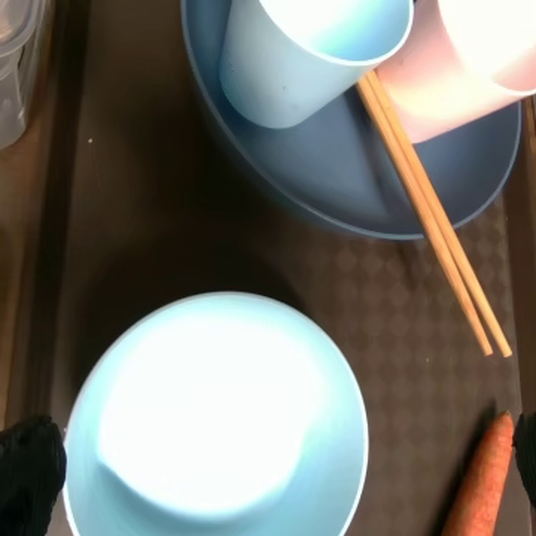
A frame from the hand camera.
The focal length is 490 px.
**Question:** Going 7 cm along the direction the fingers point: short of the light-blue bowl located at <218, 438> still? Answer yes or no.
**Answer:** Yes.

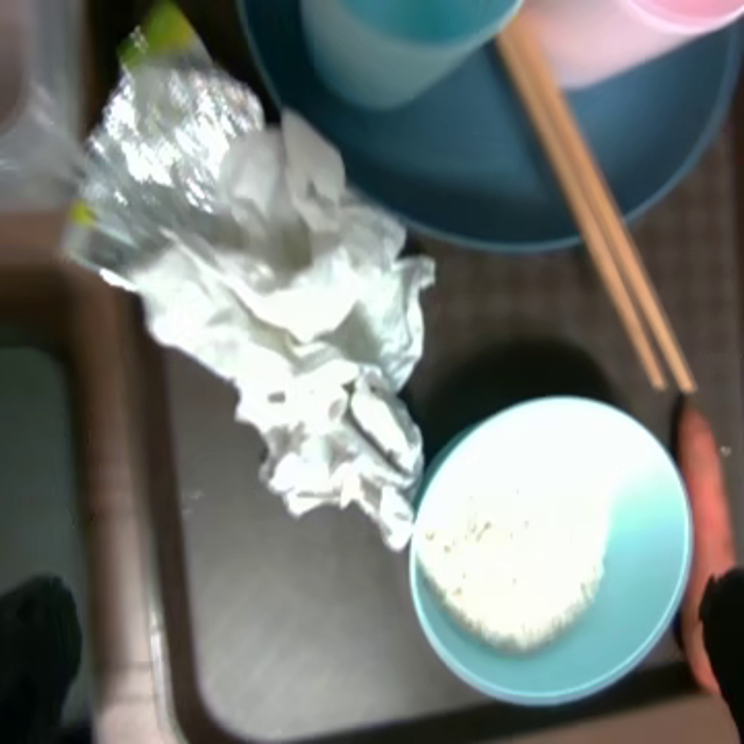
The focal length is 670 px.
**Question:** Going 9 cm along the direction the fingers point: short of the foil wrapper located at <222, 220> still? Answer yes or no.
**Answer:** Yes.

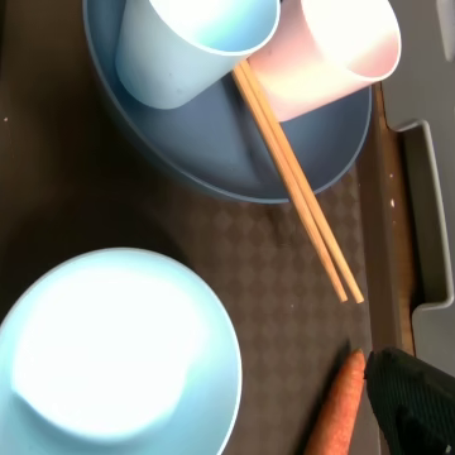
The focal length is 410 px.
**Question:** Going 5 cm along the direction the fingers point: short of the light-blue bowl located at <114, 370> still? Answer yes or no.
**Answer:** Yes.

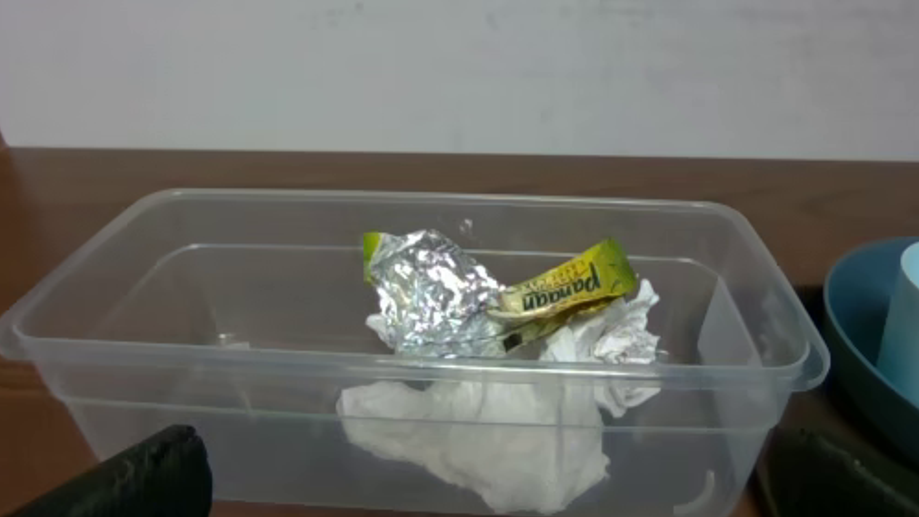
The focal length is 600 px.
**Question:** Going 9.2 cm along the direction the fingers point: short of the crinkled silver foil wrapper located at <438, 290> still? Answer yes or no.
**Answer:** Yes.

